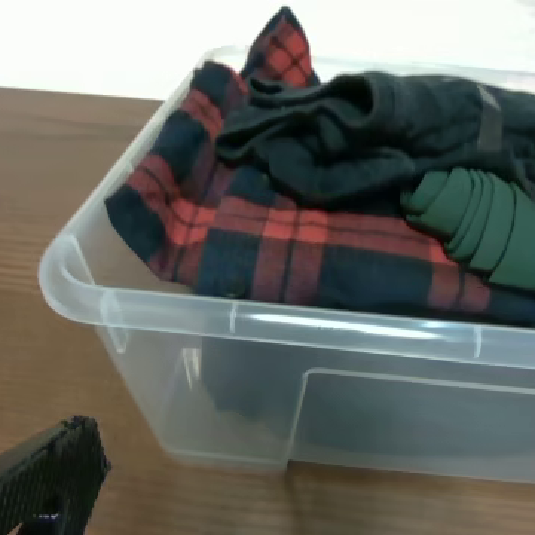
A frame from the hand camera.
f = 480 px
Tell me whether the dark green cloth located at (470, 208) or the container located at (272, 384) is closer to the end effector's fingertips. container
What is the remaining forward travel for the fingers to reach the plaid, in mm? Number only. 127
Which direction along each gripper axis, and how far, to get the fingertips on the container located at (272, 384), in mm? left: 19, down: 57, forward: 86
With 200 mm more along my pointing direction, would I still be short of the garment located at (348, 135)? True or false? false
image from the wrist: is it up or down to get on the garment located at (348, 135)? up
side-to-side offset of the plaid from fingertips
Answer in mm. left: 41
